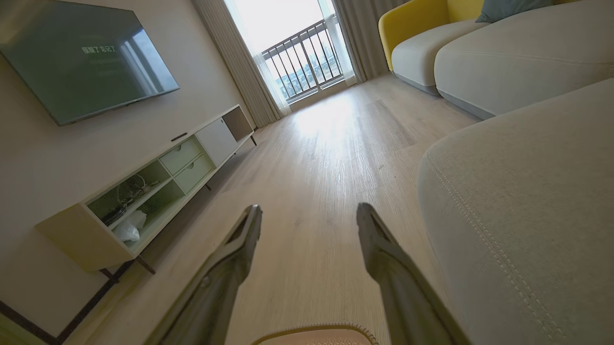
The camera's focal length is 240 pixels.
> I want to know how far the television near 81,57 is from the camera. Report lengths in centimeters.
143.3 cm or so.
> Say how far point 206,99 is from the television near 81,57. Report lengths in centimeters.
That's roughly 128.0 cm.
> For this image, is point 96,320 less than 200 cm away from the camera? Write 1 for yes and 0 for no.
1
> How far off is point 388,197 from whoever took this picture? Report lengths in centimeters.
About 94.8 cm from the camera.
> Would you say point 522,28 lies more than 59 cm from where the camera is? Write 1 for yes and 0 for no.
1
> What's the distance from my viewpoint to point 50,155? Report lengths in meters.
Its depth is about 1.196 m.
